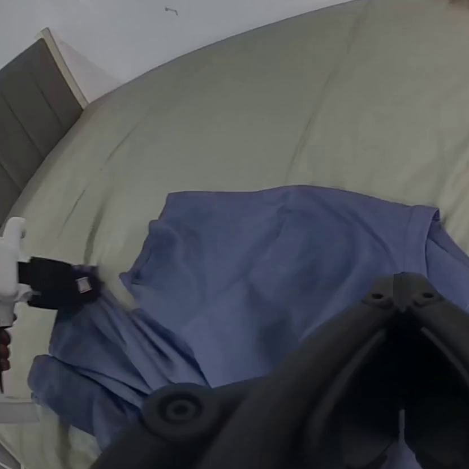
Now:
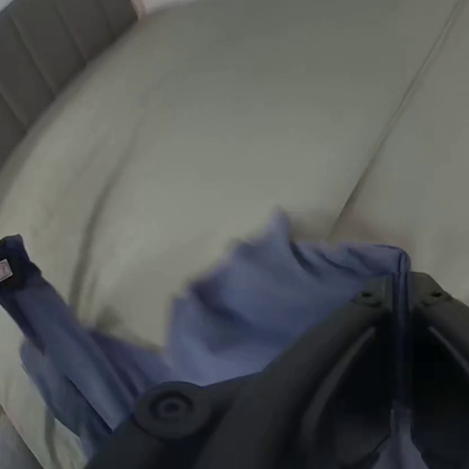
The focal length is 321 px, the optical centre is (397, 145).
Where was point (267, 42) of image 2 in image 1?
[208, 88]
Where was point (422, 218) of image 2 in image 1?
[359, 149]
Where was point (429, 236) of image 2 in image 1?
[367, 157]
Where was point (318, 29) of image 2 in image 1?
[248, 68]
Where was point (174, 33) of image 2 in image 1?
[122, 108]
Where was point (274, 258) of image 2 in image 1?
[251, 203]
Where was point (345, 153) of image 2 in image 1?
[291, 131]
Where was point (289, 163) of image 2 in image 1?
[249, 151]
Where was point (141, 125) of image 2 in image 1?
[114, 175]
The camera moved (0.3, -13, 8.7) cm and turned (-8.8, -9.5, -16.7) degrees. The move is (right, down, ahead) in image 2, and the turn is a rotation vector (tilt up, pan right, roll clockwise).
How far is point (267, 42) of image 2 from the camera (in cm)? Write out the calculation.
Match in image 1: (208, 88)
Lens distortion: too large to triangulate
Estimated depth ≈ 57.2 cm
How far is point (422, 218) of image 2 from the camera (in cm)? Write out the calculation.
Match in image 1: (359, 149)
Lens distortion: small
Corrected for the turn = (359, 149) rotated by (8.8, 9.5, 16.7) degrees = (419, 97)
Parallax in y = 97 - 218 = -121 px
Pixels from centre = 97 - 145 = -48 px
Depth = (focal length * move down - pixels from centre * move ahead) / parallax = (321 * (-13) - (-48) * 8.7) / (-121) = (-4173 - (-417.6)) / (-121) = -3755.4 / (-121) = 31.0 cm
